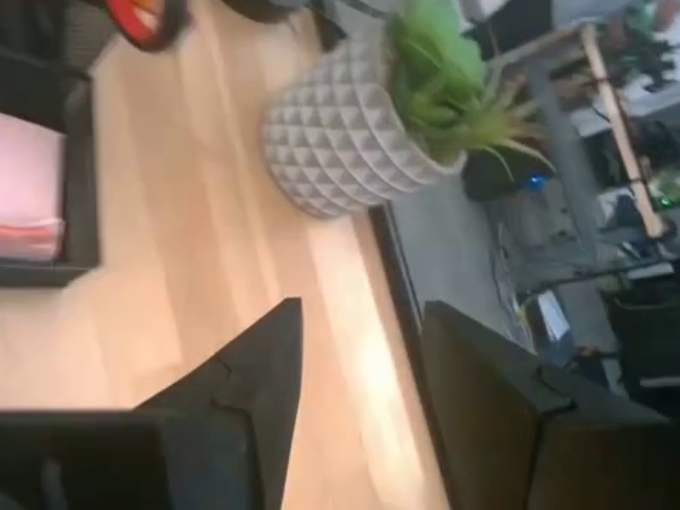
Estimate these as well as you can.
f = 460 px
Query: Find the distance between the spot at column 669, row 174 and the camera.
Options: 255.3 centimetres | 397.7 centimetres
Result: 255.3 centimetres
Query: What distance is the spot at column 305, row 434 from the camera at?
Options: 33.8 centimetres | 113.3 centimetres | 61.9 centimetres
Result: 33.8 centimetres
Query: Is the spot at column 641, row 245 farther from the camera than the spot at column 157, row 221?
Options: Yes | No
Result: Yes
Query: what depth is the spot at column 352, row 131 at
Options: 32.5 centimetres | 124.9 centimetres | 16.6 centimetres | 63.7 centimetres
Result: 32.5 centimetres
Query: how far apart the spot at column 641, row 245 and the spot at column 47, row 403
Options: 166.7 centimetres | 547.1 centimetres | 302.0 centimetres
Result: 302.0 centimetres
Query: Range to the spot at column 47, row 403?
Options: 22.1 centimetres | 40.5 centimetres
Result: 22.1 centimetres
